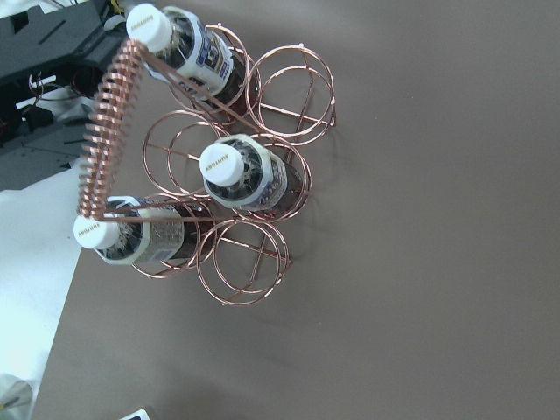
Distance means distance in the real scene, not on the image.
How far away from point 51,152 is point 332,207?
0.389m

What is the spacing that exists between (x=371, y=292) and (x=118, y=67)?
1.296 ft

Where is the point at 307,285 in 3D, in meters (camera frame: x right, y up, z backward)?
(0.034, -0.092, -0.512)

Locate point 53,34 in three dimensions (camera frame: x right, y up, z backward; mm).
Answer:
(-289, 227, -516)

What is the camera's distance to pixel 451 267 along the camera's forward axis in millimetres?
488

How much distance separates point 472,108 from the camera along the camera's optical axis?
1.580ft

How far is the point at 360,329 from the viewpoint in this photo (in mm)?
503

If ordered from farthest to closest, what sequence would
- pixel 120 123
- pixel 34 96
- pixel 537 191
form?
pixel 34 96, pixel 537 191, pixel 120 123

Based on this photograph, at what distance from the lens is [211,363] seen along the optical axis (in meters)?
0.530

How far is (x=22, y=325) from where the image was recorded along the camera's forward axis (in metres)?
0.664

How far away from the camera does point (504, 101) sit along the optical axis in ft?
1.564

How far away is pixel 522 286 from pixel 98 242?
0.461 metres

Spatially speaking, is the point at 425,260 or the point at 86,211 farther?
the point at 425,260

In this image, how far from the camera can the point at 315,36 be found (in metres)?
0.504

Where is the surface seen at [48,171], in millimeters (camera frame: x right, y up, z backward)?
(-355, 62, -622)

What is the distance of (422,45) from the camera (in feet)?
1.601

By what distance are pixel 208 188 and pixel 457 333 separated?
0.352 meters

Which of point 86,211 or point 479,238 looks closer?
point 86,211

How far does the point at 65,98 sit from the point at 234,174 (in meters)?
0.449

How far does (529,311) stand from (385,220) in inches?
7.79

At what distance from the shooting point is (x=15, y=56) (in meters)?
0.497

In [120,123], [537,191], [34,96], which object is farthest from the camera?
[34,96]

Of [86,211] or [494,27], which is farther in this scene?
[494,27]
